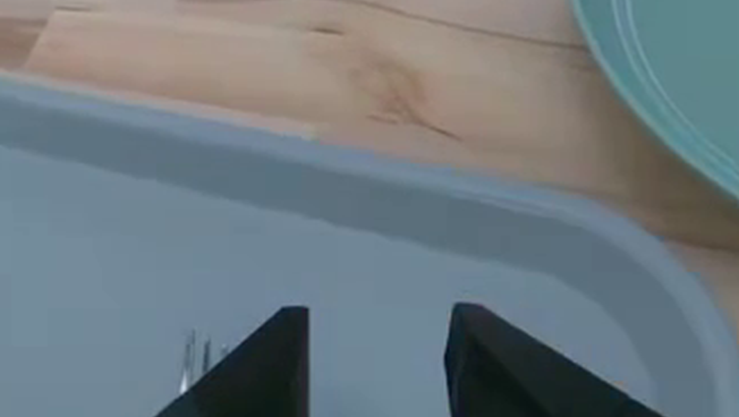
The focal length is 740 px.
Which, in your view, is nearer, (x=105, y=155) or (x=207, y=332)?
(x=207, y=332)

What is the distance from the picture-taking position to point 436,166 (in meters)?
0.26

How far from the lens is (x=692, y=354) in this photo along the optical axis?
8.79 inches

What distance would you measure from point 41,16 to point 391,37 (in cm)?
17.2

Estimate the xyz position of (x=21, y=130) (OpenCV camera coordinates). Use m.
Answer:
(-0.152, -0.034, 0.308)

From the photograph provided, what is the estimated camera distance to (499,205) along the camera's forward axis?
0.811ft

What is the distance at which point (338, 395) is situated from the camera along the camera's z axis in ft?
0.79

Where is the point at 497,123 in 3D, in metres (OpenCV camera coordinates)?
(0.047, -0.032, 0.283)

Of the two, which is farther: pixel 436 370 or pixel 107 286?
pixel 107 286

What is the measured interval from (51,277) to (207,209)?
0.07 m

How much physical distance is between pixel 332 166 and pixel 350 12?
3.38 inches

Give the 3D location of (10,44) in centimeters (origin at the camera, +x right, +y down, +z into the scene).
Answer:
(-17.2, -7.9, 33.8)

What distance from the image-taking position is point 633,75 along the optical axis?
0.26 m

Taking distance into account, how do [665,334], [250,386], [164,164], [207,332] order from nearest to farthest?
[250,386] < [665,334] < [207,332] < [164,164]

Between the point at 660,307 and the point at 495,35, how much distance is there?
128mm

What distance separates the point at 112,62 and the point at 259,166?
10.2cm

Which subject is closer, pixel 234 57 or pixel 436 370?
pixel 436 370

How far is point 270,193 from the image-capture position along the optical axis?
27.8 cm

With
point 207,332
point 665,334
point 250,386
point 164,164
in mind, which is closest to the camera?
point 250,386

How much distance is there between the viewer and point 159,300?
26.7cm

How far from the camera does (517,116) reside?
0.928ft

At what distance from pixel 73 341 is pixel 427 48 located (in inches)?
7.05

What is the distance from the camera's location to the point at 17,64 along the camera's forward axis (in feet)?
1.09
